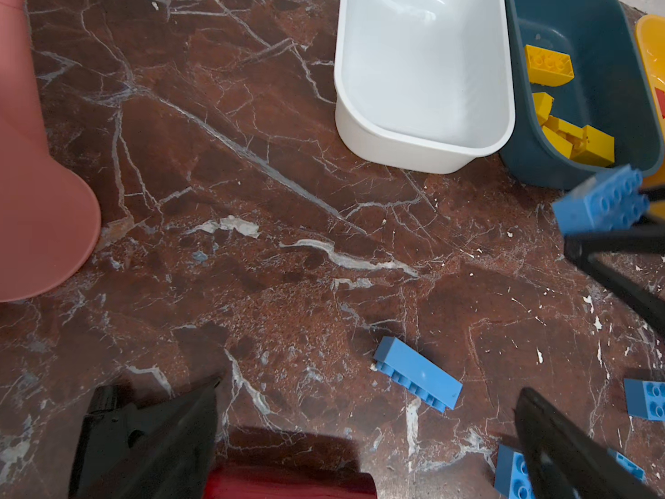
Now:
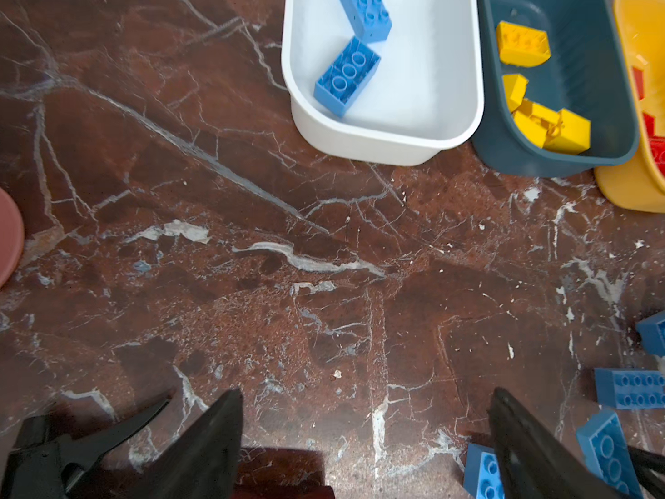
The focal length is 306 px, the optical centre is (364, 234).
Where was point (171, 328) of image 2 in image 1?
[224, 314]
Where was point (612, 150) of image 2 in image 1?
[637, 164]
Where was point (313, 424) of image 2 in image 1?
[350, 414]
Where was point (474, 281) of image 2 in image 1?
[503, 286]
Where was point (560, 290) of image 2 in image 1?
[588, 299]
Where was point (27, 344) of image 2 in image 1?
[99, 320]
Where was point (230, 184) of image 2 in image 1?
[278, 185]
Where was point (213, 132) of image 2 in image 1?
[264, 138]
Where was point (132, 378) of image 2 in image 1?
[188, 358]
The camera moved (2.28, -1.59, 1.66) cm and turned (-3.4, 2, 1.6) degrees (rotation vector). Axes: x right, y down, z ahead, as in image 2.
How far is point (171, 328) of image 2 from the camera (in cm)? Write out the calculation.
Same point in image 1: (224, 314)
Lens distortion: small
With the camera's turn undone = (224, 314) rotated by (3.4, -2, -1.6) degrees = (215, 300)
Parallax in x = 215 - 171 = 44 px
Pixels from centre = 215 - 364 = -149 px
Depth = (focal length * move right - pixels from centre * move ahead) / parallax = (306 * 2.28 - (-149) * 1.66) / 44 = (697.68 - (-247.34)) / 44 = 945.02 / 44 = 21.5 cm
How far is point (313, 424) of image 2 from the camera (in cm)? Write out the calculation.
Same point in image 1: (350, 414)
Lens distortion: small, but non-square pixels can throw off triangulation
Depth: about 23.1 cm
